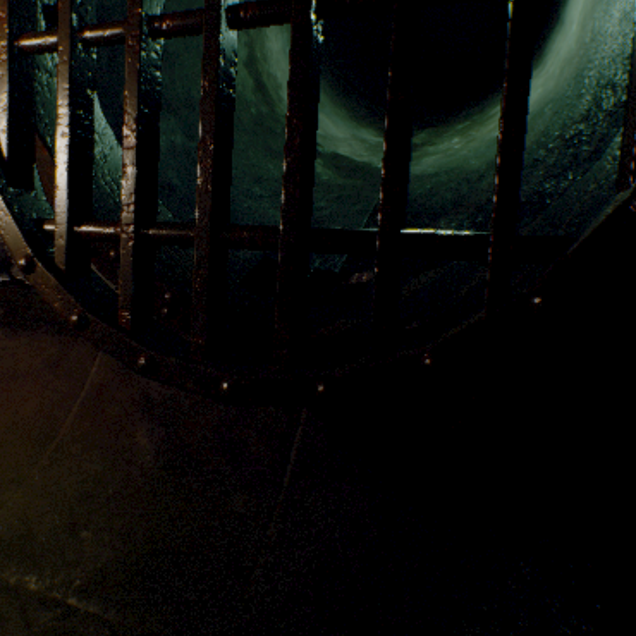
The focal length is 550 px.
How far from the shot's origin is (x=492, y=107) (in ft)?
19.1

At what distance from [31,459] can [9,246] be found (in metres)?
1.27

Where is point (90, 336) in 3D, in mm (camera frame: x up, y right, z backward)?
(-65, -832, -1891)

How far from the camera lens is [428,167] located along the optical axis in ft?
15.8

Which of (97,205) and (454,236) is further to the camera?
(97,205)

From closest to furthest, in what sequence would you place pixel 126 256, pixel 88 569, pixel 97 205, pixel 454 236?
pixel 454 236, pixel 126 256, pixel 88 569, pixel 97 205

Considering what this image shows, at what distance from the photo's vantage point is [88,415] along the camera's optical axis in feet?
9.30

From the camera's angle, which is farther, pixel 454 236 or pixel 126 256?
pixel 126 256

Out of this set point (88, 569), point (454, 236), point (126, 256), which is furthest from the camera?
point (88, 569)

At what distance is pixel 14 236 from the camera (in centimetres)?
193

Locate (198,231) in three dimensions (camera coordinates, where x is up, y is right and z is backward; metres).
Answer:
(0.29, -0.41, -1.80)

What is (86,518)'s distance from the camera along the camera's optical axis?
2.39 metres

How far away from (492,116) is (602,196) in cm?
365

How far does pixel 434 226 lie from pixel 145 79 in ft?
6.89

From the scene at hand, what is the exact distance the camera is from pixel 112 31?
183 cm

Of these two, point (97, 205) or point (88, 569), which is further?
point (97, 205)

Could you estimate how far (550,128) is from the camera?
3.52 m

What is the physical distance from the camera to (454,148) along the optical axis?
508cm

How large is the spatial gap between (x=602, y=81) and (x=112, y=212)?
101 inches

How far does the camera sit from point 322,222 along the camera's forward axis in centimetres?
380

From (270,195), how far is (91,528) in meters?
2.49

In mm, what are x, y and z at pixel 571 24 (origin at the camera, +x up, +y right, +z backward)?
(2359, 1974, -4716)

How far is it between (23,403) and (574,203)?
2891 millimetres
